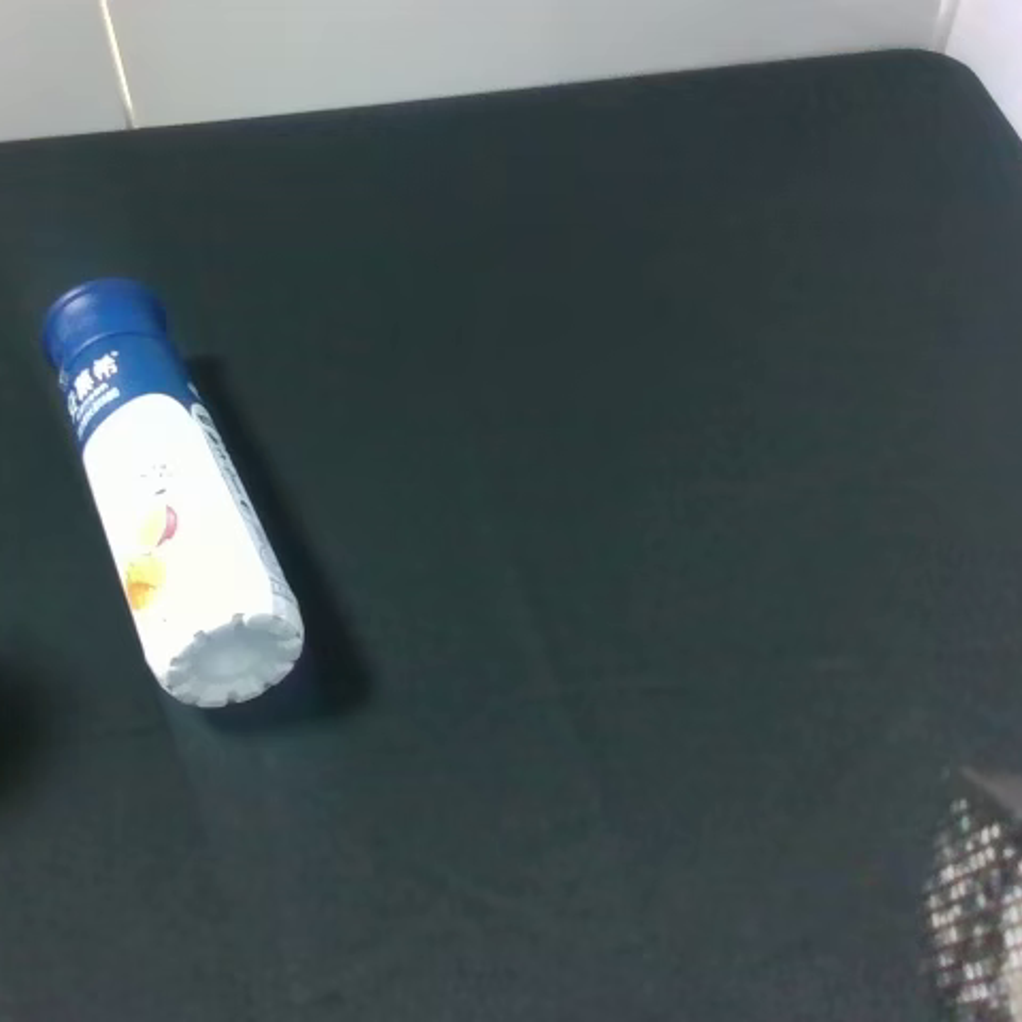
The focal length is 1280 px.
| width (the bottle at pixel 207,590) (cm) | 4.9 |
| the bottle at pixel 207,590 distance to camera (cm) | 39.5 |
